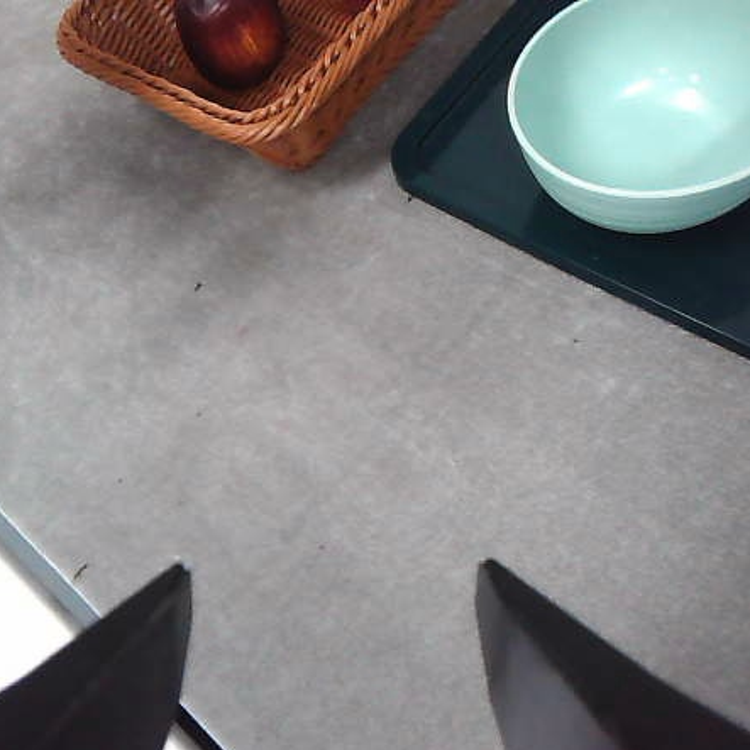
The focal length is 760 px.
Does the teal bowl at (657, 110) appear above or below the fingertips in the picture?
above
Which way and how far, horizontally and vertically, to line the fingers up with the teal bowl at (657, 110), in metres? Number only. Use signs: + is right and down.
(0.157, -0.070)
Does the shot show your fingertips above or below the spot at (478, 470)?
below
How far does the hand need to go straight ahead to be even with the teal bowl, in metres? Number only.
0.289
